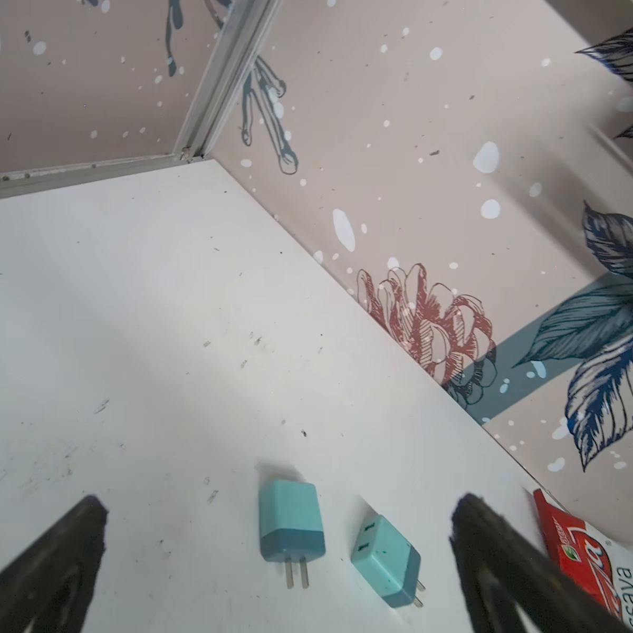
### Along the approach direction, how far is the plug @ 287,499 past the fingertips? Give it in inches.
4.4 in in the pointing direction.

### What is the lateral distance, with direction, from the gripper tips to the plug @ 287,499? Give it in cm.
Looks like 1.0 cm to the right.

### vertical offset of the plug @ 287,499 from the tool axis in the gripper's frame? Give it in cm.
It's 14.3 cm down in the gripper's frame.

